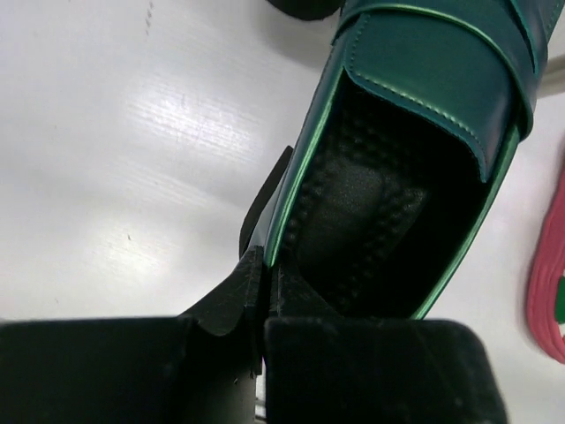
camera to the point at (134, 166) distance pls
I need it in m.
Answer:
0.301
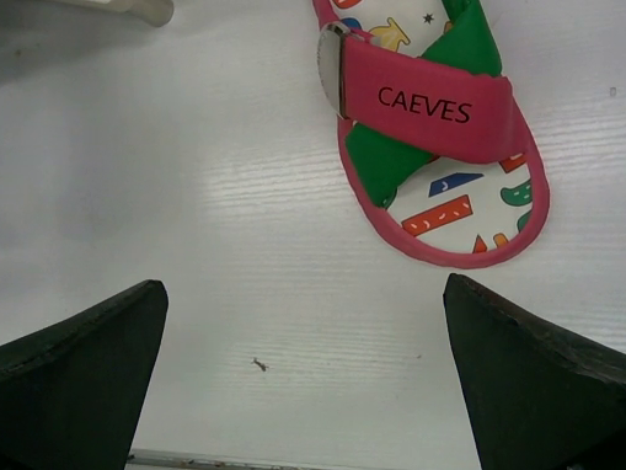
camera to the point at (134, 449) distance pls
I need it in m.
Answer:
0.392
